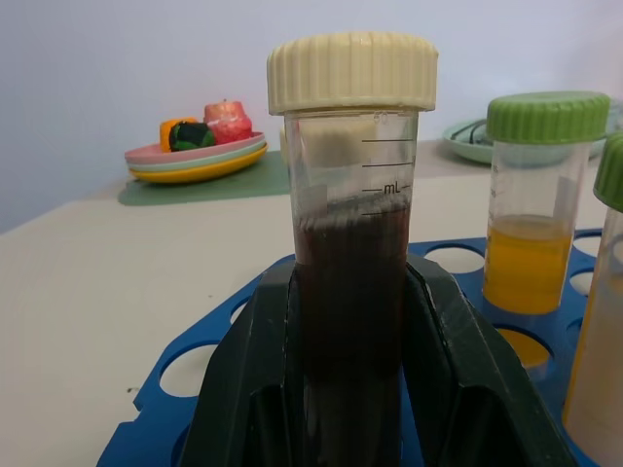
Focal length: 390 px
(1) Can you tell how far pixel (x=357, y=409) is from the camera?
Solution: That's 8 centimeters.
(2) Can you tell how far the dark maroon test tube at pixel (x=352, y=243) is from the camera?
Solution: That's 7 centimeters.
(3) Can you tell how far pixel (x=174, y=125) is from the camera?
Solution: That's 53 centimeters.
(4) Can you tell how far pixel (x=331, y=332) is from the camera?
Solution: That's 8 centimeters.
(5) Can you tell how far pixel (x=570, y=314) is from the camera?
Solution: That's 14 centimeters.
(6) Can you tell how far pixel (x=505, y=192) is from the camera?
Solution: That's 13 centimeters.
